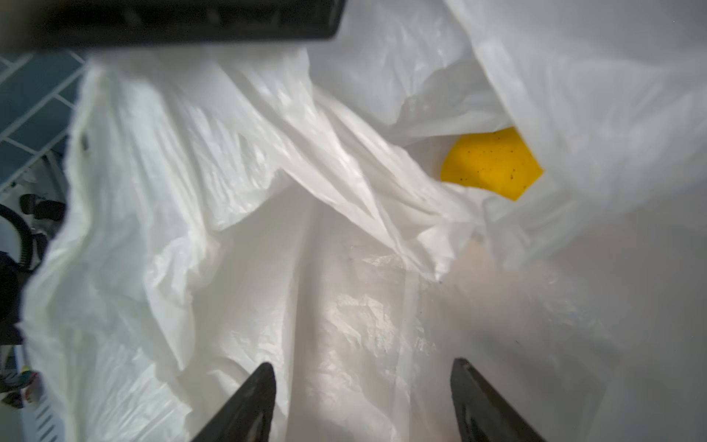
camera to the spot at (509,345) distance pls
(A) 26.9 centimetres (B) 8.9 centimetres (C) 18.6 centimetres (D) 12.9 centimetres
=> C
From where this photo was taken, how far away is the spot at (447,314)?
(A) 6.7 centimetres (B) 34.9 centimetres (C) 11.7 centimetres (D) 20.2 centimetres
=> D
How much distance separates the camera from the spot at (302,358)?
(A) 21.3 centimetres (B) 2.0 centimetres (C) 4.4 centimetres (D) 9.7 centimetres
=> A
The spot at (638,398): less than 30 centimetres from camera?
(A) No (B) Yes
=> B
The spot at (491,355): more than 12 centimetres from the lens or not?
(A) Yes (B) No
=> A
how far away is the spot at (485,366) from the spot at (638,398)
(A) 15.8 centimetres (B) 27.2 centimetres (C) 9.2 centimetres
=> C
